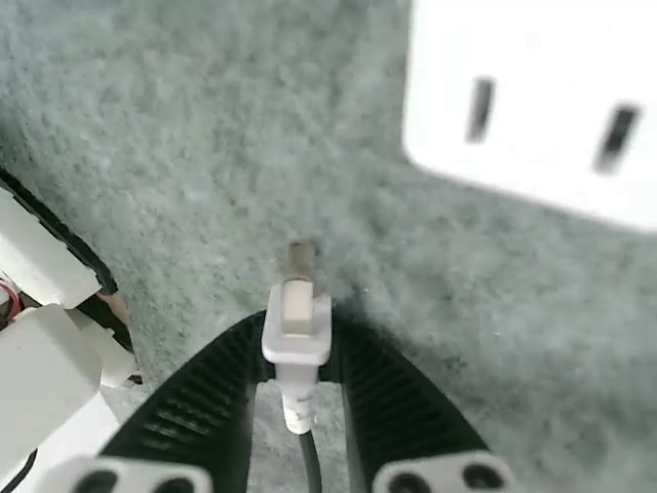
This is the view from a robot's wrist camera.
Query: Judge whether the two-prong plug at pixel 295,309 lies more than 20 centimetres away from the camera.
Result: no
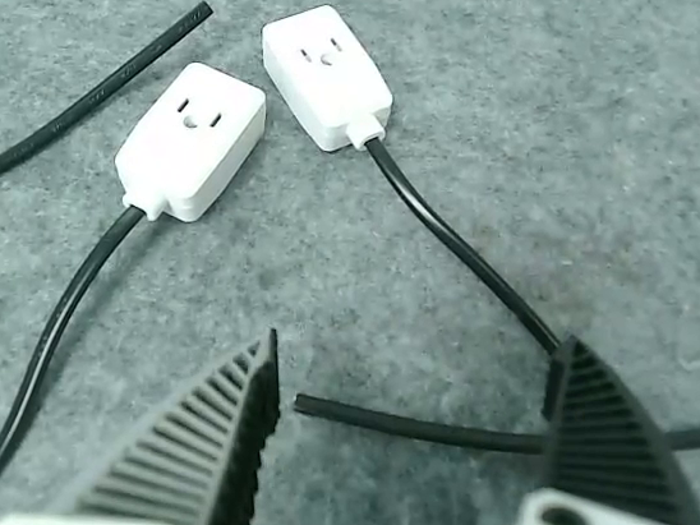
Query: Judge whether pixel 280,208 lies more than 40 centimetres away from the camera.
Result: no
